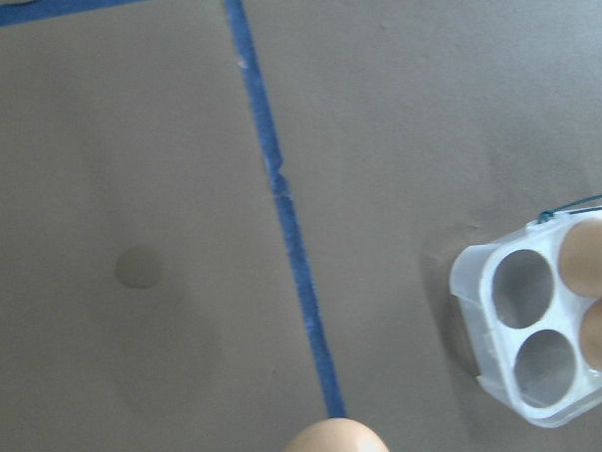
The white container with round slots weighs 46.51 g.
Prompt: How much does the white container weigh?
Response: 46.51 g

Prompt: Which of these two is further from the camera: pixel (27, 406), the egg at (333, 447)?
Response: Pixel (27, 406).

Prompt: Depth to pixel (339, 58), please.
Response: 26.3 cm.

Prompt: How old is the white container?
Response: Can't tell from the photo.

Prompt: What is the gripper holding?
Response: Can't tell; no gripper is clearly visible.

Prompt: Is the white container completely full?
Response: No, at least two of its round slots are empty.

